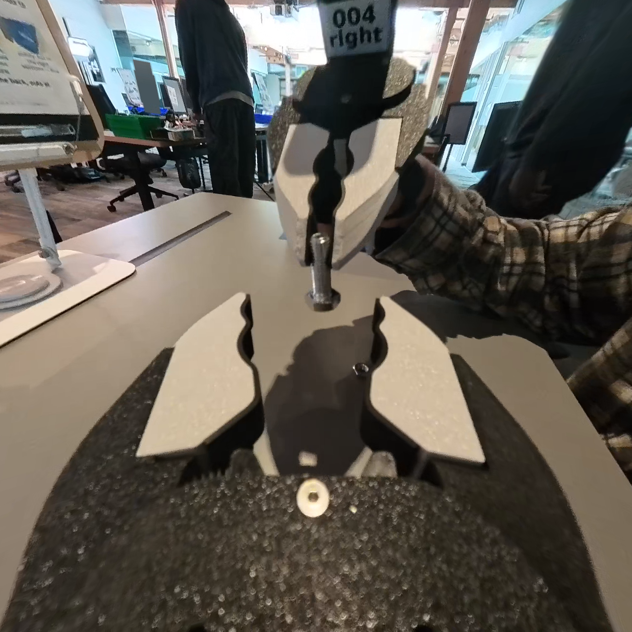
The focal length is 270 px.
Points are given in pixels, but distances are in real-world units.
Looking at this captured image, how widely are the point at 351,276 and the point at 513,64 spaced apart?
22.170 feet

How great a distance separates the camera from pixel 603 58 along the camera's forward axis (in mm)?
629

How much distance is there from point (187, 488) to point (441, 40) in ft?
24.687

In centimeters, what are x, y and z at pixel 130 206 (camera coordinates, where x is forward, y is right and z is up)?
(286.2, -199.8, 117.8)

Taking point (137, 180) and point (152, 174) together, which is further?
point (152, 174)

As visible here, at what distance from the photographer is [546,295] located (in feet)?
1.040

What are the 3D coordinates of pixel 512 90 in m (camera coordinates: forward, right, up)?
(4.482, 3.313, 3.808)

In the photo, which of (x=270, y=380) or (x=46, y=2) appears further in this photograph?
(x=46, y=2)

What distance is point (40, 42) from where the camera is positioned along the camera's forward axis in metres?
0.289

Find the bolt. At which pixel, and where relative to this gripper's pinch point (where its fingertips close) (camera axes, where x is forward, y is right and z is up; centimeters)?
[319,273], offset (-1.4, 0.3, 1.1)

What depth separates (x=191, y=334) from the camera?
0.095m

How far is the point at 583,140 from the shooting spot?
27.26 inches

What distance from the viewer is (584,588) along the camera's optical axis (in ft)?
0.141

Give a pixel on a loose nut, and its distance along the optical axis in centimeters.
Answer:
(360, 368), 27.7 centimeters

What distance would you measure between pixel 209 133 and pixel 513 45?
618.5 cm

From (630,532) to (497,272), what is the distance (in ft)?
0.792

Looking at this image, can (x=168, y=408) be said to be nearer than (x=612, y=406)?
Yes

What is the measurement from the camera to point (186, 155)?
2.104m

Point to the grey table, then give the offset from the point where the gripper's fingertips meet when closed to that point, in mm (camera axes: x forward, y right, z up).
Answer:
(171,307), offset (195, -184, 0)

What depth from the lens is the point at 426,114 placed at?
0.465 ft
